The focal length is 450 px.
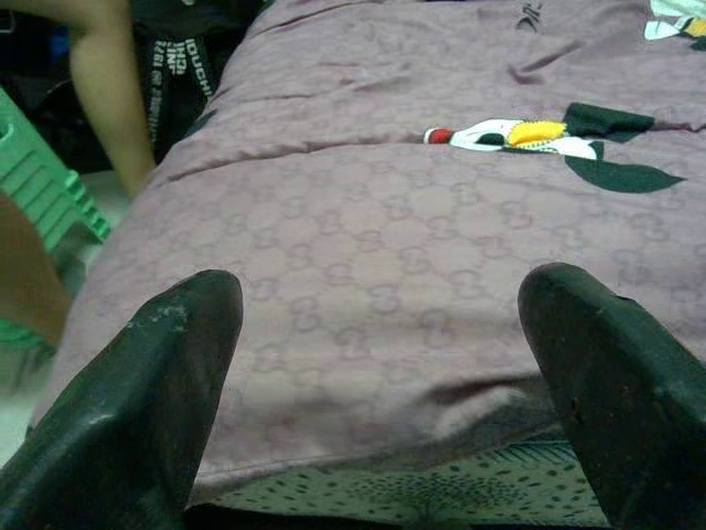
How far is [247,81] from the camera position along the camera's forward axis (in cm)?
47.1

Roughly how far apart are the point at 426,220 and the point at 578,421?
0.489 ft

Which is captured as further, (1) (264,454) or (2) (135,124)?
(2) (135,124)

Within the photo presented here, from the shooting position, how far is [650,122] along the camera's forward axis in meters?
0.283

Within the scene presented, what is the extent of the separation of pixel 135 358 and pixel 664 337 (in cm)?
7.6

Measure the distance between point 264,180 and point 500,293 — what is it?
6.63 inches

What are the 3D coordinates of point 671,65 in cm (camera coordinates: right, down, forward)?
(25.9, -16.5, 36.8)

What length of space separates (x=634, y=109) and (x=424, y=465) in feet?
0.903

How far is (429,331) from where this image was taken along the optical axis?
18.2cm

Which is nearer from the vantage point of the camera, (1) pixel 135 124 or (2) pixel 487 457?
(2) pixel 487 457

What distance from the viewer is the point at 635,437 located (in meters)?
0.062

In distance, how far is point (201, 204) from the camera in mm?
276

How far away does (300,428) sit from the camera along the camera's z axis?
0.178 m

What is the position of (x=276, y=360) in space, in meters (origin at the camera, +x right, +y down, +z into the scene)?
(-0.033, 0.039, 0.183)

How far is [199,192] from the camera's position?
0.942 ft

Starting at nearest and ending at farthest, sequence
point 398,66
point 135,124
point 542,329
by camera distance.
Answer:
point 542,329, point 398,66, point 135,124

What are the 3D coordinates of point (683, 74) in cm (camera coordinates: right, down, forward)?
(25.6, -15.0, 35.1)

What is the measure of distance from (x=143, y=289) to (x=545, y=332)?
0.672 ft

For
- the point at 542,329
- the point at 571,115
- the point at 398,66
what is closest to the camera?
the point at 542,329

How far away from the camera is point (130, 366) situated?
2.40 inches

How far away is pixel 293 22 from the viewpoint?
0.628m

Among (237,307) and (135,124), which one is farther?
(135,124)

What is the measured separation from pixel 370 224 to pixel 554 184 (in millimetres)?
95
